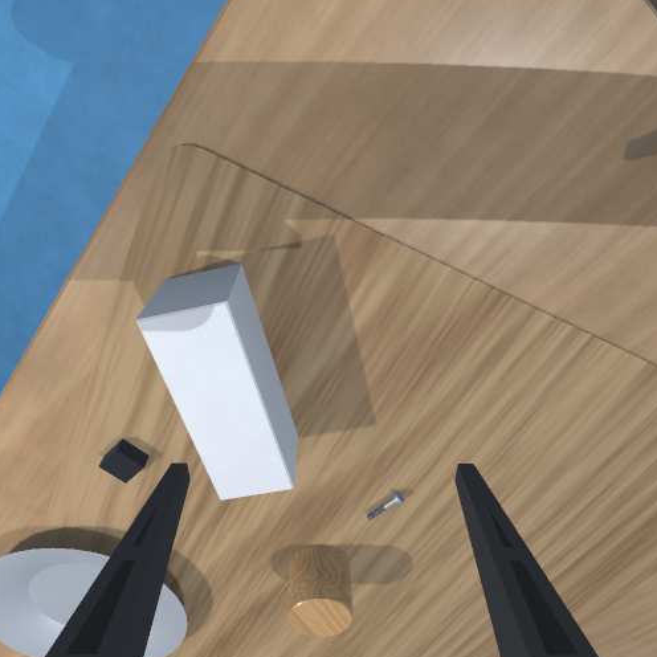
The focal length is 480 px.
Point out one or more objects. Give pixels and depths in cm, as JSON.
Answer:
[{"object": "block", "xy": [223, 380], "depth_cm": 21.0}, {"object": "bolt", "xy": [387, 505], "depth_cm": 30.2}, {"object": "plate", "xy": [49, 595], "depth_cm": 34.7}, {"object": "cylinder", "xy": [319, 591], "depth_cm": 30.0}]

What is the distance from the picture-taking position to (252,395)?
21.4cm

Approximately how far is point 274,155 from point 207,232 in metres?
0.05

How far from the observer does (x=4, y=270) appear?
1096 mm

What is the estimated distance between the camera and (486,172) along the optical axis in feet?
0.68

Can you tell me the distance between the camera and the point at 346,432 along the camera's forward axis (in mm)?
278

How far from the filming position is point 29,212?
102.9 centimetres

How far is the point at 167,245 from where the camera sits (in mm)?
220

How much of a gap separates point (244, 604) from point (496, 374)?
0.26 meters

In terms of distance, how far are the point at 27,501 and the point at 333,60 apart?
0.31 metres

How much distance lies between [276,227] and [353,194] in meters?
0.04

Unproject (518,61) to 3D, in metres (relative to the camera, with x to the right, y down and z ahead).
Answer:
(0.074, -0.104, 0.186)

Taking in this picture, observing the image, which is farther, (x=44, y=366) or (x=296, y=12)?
(x=44, y=366)

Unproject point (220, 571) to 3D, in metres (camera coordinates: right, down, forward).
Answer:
(-0.076, 0.170, 0.342)

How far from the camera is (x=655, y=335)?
0.819 feet

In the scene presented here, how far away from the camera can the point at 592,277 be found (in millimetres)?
233

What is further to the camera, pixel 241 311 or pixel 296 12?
pixel 241 311
